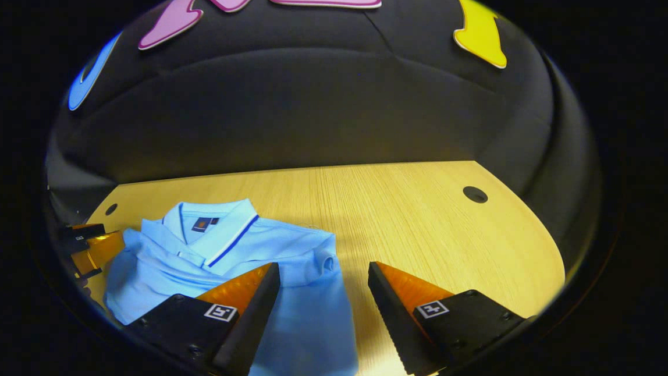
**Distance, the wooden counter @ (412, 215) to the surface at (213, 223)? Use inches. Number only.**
12

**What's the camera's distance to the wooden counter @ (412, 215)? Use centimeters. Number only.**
25

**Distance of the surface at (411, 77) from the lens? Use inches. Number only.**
9

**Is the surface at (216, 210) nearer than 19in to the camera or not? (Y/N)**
Y

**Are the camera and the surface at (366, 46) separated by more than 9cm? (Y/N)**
Y

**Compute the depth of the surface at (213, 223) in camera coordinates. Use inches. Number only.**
9

